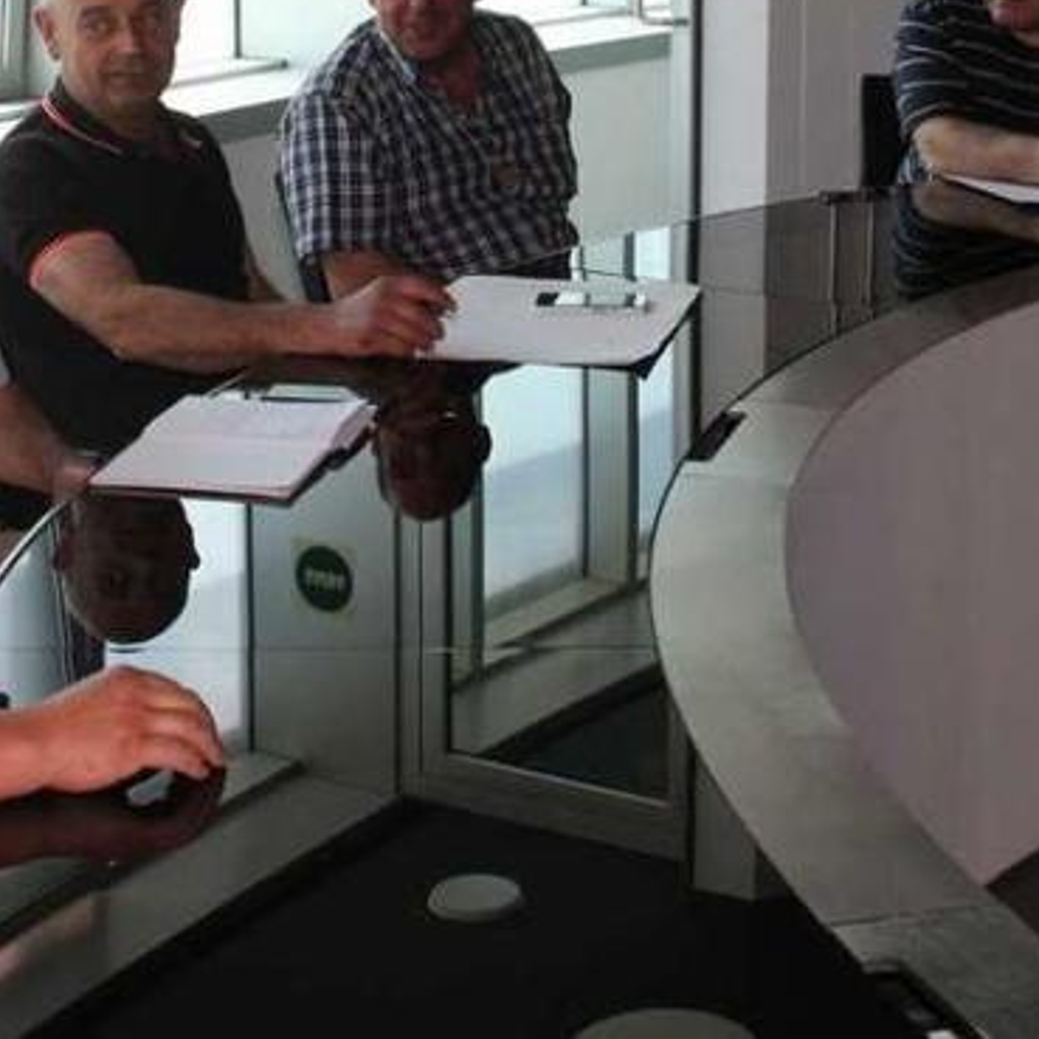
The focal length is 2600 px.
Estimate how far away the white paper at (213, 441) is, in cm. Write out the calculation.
Opposite edges: (89, 484), (373, 409)
Actual size: about 27.6 cm
Size in the image = sqrt((373 - 89)^2 + (484 - 409)^2) = 294 px
Depth = focal length * actual size / size in the image = 2600 * 27.6 / 294 = 244.1 cm
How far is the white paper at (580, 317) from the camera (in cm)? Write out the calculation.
Opposite edges: (443, 317), (682, 325)
Actual size: about 27.3 cm
Size in the image = sqrt((682 - 443)^2 + (325 - 317)^2) = 239 px
Depth = focal length * actual size / size in the image = 2600 * 27.3 / 239 = 297.0 cm
